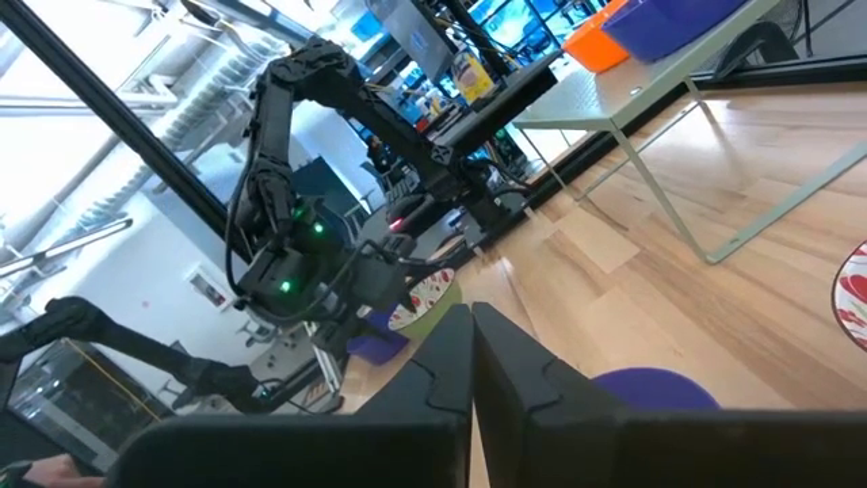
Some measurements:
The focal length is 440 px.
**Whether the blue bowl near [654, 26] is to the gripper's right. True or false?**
True

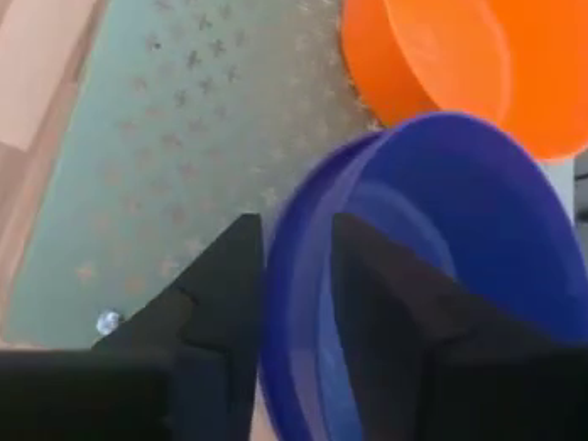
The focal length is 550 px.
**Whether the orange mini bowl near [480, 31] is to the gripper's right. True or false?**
True

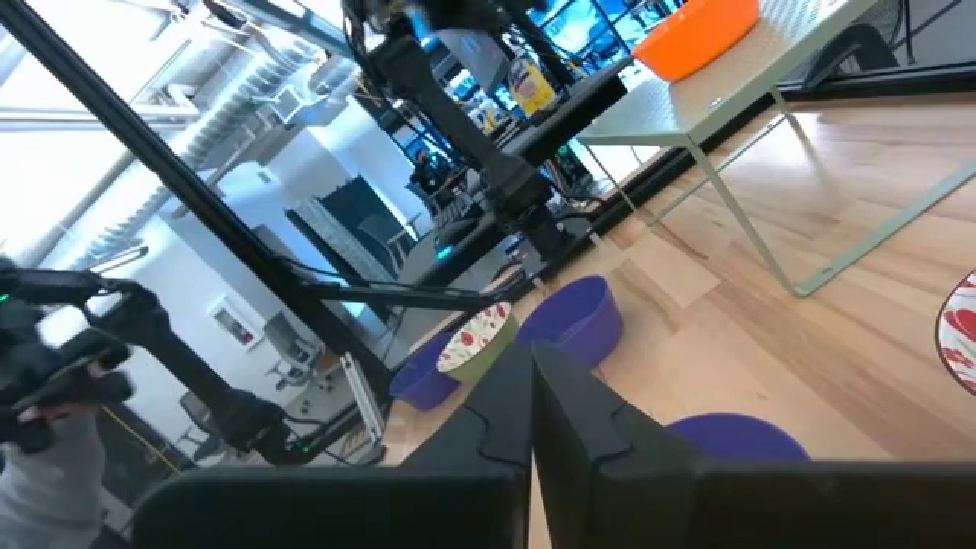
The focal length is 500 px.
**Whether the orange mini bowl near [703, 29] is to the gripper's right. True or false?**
True

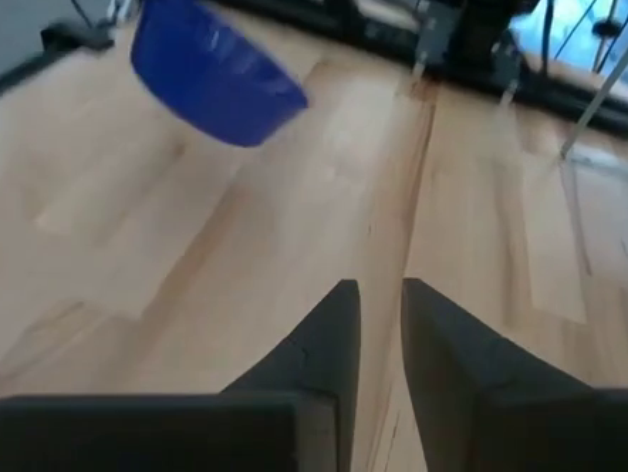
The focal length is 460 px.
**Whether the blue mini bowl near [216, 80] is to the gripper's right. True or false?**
False

